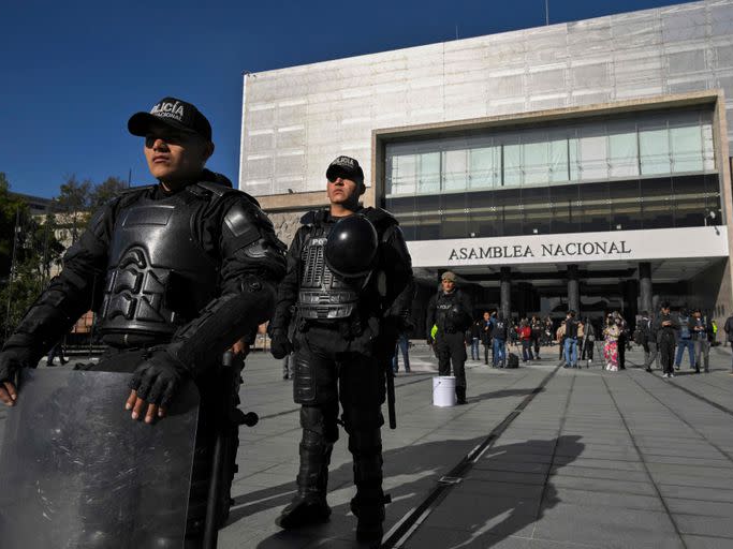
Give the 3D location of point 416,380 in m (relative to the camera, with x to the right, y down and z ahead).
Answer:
(1.14, 2.38, 12.12)

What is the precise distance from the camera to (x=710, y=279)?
3669cm

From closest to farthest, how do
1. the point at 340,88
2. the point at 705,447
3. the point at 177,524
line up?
the point at 177,524 → the point at 705,447 → the point at 340,88

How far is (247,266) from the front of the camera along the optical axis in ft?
5.39

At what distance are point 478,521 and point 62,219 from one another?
36.3 m

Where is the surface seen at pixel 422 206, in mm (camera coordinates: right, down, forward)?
(4316, -5263, 41543)

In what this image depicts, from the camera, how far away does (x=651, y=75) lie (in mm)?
40644

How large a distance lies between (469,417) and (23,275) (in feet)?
64.0

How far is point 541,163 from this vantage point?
3927 centimetres

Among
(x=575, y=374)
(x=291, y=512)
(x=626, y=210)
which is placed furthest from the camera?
(x=626, y=210)

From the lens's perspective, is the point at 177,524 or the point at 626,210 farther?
the point at 626,210

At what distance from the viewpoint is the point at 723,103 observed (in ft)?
113

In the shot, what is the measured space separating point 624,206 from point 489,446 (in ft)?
119

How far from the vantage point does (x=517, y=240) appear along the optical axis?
3785 cm

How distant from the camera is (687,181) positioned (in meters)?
35.1

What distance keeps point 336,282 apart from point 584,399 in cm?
697

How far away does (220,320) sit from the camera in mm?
1454

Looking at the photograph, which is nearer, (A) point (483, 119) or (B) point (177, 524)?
(B) point (177, 524)

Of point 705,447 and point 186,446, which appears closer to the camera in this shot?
point 186,446

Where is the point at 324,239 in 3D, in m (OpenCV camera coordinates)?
(-0.23, -0.19, 2.98)

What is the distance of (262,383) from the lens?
10.8m

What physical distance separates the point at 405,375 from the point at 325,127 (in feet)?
128

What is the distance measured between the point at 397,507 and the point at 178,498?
6.69 ft
